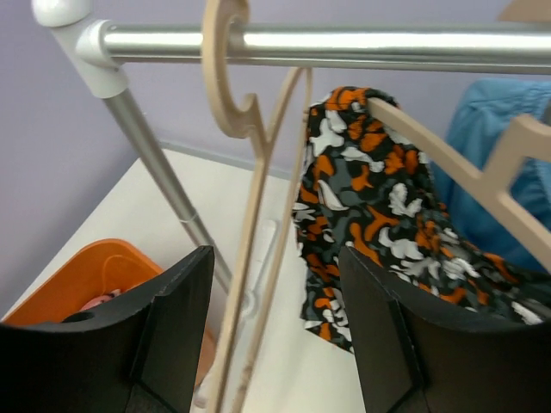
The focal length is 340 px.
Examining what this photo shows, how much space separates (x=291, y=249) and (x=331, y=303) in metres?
0.156

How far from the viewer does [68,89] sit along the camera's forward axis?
28.62 inches

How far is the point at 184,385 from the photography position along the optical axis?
4.04 inches

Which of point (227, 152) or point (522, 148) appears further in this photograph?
point (227, 152)

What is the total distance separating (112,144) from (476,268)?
87.9 cm

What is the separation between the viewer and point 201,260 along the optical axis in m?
0.121

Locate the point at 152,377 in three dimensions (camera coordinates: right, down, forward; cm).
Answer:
(-3.0, 3.9, 7.8)

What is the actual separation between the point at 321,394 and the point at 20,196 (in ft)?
2.332

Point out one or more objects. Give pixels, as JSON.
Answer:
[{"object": "empty wooden hanger", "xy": [258, 215]}]

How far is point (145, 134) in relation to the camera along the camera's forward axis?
0.859 ft

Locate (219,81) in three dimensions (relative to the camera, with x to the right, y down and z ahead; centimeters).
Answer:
(-2.7, -6.0, 15.6)

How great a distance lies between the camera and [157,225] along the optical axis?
772mm

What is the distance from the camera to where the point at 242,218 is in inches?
29.39

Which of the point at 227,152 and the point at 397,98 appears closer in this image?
the point at 397,98

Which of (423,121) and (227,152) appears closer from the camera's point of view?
(423,121)

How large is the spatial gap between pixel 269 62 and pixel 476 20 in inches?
13.84

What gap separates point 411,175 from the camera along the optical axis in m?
0.301

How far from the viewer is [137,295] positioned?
0.087 m
